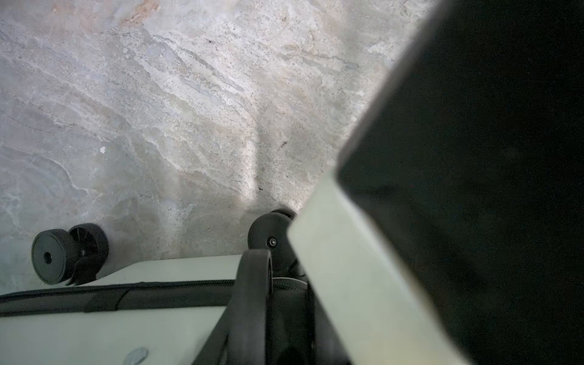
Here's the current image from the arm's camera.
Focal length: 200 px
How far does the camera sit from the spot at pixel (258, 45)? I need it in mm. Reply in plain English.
From where the picture was taken, the spot at pixel (258, 45) is about 243 mm away.

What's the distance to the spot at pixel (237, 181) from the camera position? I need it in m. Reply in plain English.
The spot at pixel (237, 181) appears at a camera distance of 0.25 m.

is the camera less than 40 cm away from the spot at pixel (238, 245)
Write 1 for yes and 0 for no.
1

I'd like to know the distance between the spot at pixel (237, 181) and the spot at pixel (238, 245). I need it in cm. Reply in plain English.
The spot at pixel (237, 181) and the spot at pixel (238, 245) sit about 8 cm from each other.

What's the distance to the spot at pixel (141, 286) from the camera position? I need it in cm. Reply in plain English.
The distance from the camera to the spot at pixel (141, 286) is 16 cm.

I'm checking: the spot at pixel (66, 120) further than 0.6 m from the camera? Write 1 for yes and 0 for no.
0

